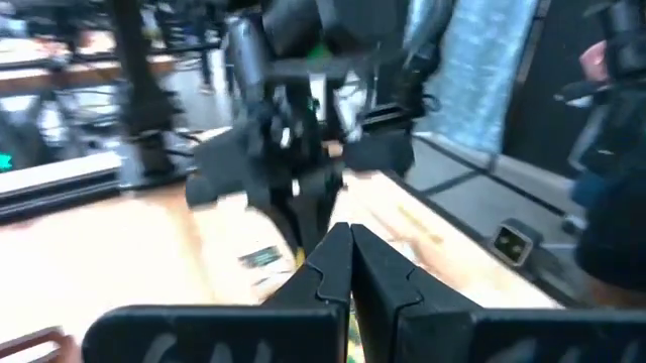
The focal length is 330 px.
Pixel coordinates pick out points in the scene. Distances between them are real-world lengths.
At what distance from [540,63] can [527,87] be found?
159 mm

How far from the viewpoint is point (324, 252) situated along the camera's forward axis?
3.21 inches

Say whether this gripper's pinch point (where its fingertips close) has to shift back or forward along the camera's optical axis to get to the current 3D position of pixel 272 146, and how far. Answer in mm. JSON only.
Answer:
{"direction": "forward", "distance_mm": 105}

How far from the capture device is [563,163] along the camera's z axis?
81.09 inches

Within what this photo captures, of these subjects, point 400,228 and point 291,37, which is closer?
point 291,37

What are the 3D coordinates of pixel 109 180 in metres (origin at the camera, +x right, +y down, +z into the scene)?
(-0.376, -0.006, 0.565)

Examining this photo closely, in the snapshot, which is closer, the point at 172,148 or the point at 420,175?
the point at 172,148

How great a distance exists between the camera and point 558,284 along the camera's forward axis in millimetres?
391

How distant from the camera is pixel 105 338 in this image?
0.115 ft

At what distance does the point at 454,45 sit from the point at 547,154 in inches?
39.81

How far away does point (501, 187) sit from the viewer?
2.09 metres

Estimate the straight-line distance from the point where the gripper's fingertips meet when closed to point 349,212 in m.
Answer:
0.41

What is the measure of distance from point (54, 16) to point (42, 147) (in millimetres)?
682

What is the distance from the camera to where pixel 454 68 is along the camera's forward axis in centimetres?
247.1

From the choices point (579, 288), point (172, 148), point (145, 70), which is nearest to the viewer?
point (579, 288)

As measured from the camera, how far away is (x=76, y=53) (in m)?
1.39

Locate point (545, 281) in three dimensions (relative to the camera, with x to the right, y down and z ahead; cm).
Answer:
(27.0, 12.0, 39.7)

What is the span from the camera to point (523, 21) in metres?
1.96

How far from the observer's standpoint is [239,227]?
492 millimetres

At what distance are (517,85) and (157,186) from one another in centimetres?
232.6

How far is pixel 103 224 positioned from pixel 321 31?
0.48 m

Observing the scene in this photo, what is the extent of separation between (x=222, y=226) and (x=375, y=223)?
232 millimetres

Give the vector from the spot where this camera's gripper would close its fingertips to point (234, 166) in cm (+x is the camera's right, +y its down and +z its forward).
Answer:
(-7.0, -3.1, 10.8)

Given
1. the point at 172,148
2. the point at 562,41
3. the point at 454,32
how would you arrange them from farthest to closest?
the point at 454,32 → the point at 562,41 → the point at 172,148

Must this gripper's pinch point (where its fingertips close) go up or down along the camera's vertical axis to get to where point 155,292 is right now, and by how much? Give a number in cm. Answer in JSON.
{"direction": "down", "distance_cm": 11.2}

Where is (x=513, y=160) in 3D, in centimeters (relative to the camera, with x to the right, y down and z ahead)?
(134.2, -16.8, 231.9)

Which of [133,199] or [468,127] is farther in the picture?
[468,127]
